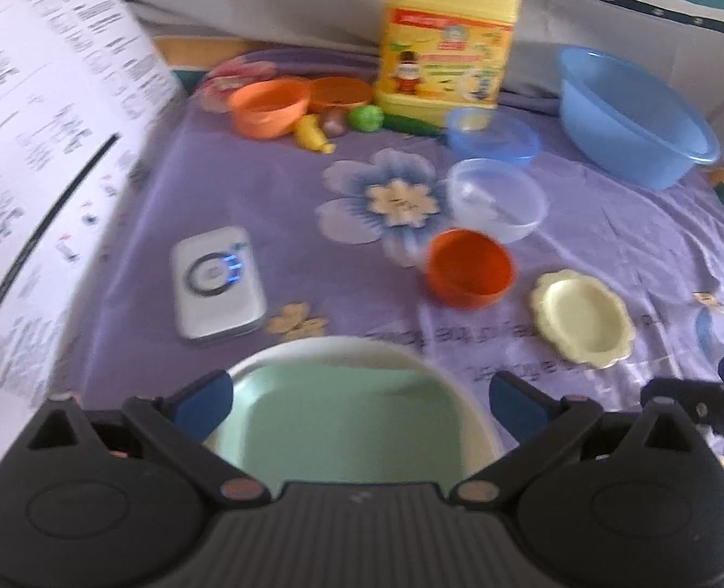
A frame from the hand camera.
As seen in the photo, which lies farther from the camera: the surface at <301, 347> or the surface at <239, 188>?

the surface at <239, 188>

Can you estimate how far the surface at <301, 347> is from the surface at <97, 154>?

323 mm

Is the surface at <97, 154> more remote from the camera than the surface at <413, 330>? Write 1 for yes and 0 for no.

1

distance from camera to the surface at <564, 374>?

264 mm

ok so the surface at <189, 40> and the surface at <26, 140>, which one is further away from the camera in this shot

the surface at <189, 40>

